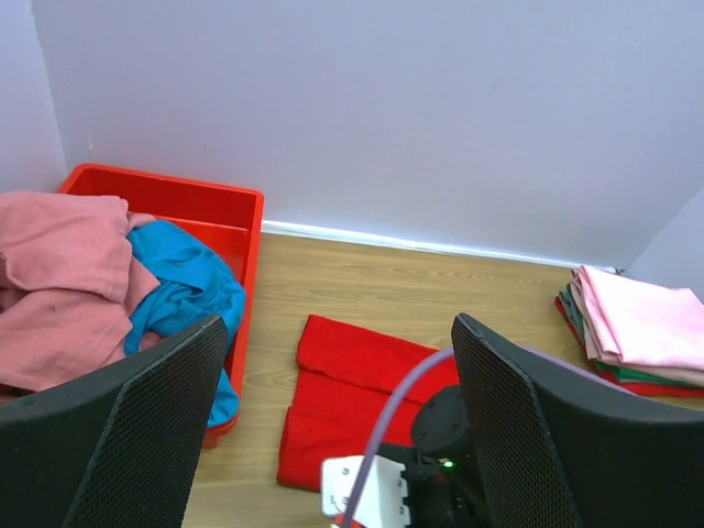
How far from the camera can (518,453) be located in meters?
0.09

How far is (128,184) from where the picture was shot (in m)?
0.69

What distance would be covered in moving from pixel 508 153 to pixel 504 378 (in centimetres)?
76.1

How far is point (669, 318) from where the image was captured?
745 mm

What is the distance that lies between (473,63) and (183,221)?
540 mm

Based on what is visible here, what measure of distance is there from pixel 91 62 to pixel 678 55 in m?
0.90

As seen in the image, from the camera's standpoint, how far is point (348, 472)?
32.3 centimetres

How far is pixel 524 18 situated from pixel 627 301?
0.50 metres

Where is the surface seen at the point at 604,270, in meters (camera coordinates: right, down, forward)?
(0.600, 0.002, 1.028)

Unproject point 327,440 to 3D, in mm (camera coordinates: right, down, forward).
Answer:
(-34, 208, 522)

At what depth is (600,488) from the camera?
6.2 centimetres

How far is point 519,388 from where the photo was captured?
9.0 cm

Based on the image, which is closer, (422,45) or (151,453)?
(151,453)

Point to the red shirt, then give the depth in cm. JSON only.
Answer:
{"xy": [341, 380], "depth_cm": 59.1}

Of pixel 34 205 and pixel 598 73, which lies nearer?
pixel 34 205

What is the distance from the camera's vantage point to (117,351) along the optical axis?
442 mm

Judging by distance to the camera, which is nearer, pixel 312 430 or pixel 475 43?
pixel 312 430

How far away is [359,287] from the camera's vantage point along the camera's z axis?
2.434 ft
